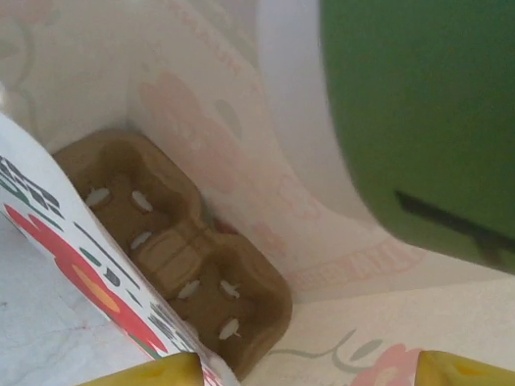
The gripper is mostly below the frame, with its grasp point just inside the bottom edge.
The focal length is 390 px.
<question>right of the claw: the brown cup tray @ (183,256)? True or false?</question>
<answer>False.</answer>
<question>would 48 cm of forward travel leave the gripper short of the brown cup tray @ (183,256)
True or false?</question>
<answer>False.</answer>
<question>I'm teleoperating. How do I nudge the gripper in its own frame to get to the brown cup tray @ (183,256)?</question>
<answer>9.8 cm to the left, 8.4 cm down, 20.0 cm forward.</answer>
